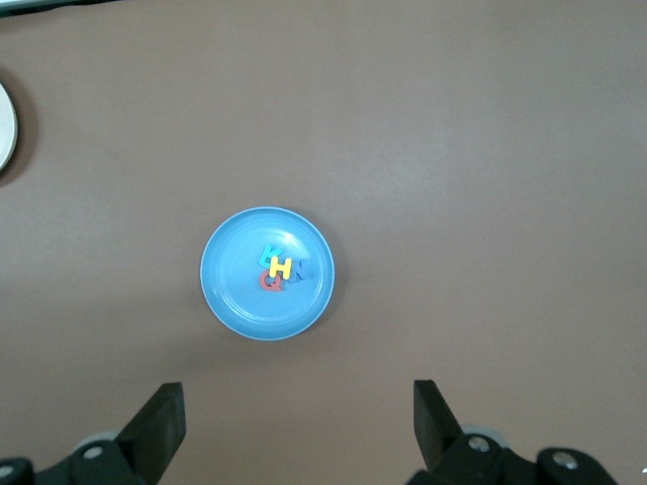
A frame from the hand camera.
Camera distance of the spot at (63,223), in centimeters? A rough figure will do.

Roughly 60 centimeters

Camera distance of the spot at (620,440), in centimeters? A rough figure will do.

Roughly 60 centimeters

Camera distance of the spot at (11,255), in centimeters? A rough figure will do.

Roughly 61 centimeters

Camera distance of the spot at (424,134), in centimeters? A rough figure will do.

Roughly 58 centimeters

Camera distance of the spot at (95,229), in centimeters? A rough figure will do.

Roughly 60 centimeters

